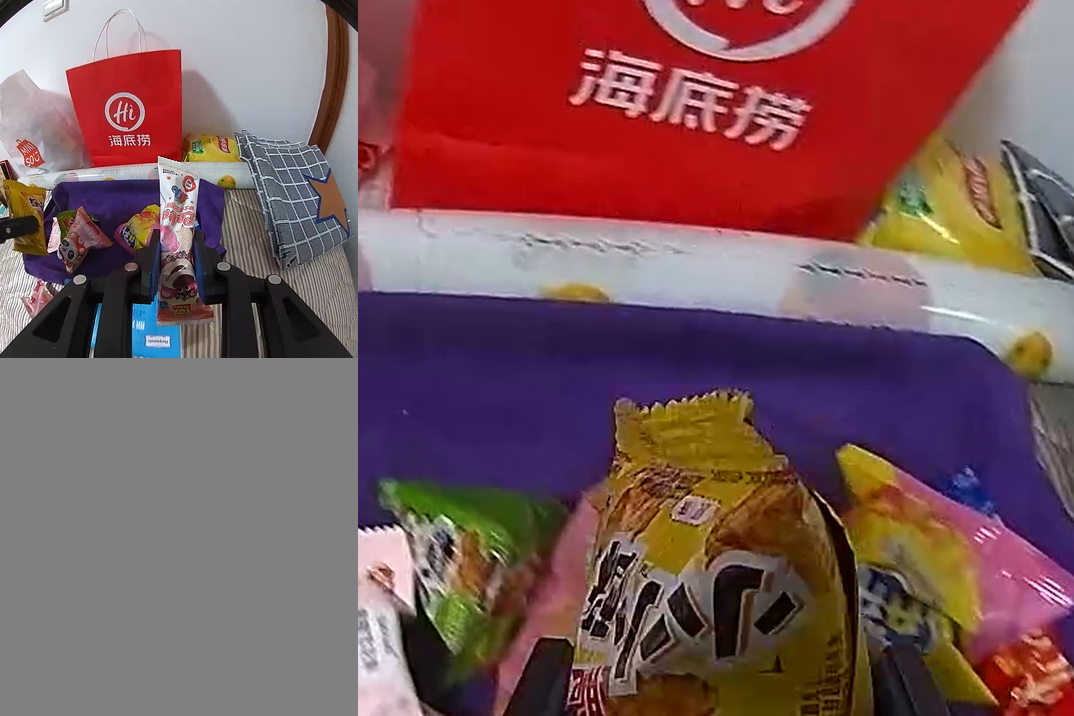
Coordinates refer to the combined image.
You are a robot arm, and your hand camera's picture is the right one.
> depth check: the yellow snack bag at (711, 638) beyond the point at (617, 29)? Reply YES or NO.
NO
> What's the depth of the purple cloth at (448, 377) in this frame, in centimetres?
around 28.5 cm
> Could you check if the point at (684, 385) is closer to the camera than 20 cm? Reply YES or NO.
NO
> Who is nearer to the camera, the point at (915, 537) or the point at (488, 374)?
the point at (915, 537)
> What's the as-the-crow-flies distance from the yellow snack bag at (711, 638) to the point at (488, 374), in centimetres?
around 22.2 cm
